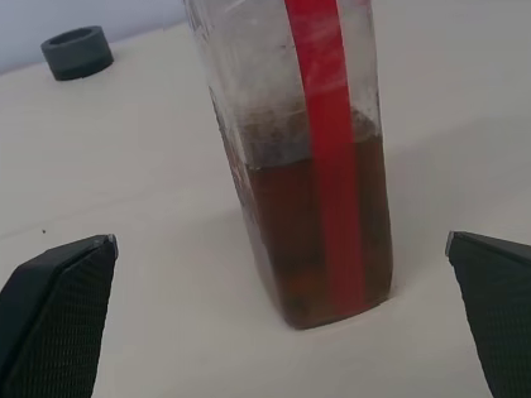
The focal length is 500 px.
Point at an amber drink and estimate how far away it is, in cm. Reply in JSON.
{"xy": [276, 216], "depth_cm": 15.1}
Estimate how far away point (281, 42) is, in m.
0.13
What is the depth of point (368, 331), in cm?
17.0
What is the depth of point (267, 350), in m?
0.17
